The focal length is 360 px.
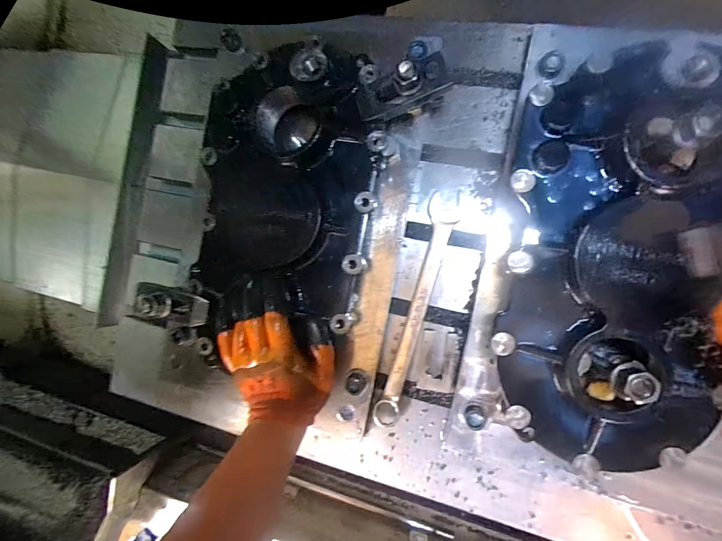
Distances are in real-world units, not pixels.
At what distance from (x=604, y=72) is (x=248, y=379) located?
47.2 cm

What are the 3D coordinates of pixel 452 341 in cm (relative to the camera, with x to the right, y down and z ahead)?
(11.3, 8.8, 45.0)

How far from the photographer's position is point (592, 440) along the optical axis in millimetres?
347

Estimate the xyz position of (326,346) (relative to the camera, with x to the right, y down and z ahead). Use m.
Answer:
(-0.038, 0.084, 0.399)

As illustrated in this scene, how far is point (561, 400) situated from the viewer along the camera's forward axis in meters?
0.353

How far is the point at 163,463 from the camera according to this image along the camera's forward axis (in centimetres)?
67.7

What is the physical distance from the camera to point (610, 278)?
331mm

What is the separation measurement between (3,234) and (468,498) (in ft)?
2.904

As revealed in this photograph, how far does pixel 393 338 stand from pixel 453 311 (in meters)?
0.083

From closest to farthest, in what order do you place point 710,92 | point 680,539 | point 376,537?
point 710,92 < point 680,539 < point 376,537

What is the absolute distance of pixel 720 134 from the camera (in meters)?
0.327

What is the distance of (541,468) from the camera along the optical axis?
1.321ft

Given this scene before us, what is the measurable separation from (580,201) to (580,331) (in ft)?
0.417

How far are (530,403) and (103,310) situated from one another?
692 mm

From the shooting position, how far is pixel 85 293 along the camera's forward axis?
711 millimetres

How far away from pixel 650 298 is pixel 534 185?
0.500 feet

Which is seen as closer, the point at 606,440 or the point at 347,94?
the point at 606,440

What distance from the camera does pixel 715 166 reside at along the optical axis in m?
0.331

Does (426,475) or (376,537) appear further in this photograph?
(376,537)

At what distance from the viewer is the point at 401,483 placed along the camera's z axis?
0.465m

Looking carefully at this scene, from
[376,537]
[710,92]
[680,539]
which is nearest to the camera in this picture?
[710,92]

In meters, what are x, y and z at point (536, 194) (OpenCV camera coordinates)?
(0.188, -0.081, 0.388)
